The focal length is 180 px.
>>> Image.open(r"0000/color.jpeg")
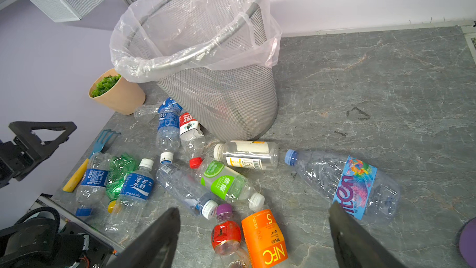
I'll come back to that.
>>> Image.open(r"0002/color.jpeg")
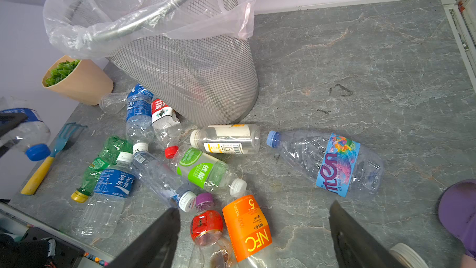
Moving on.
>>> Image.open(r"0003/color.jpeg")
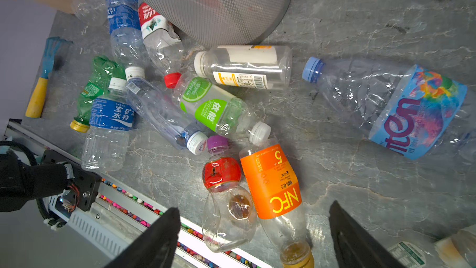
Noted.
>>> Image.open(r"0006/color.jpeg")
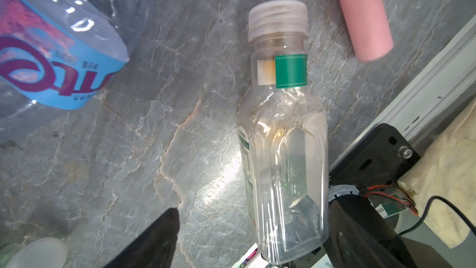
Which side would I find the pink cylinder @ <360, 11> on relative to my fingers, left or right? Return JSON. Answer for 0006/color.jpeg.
{"answer": "right"}
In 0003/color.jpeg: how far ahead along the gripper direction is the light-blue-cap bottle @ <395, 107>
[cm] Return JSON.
{"answer_cm": 11.6}
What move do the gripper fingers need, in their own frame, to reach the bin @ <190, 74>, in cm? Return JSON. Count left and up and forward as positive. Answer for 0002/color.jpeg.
{"left_cm": 9.6, "up_cm": 2.0, "forward_cm": 21.1}
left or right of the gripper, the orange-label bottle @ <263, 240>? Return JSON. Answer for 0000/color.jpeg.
{"answer": "right"}
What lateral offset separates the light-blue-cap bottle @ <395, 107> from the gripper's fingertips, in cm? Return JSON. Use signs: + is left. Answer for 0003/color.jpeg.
{"left_cm": -15.8}
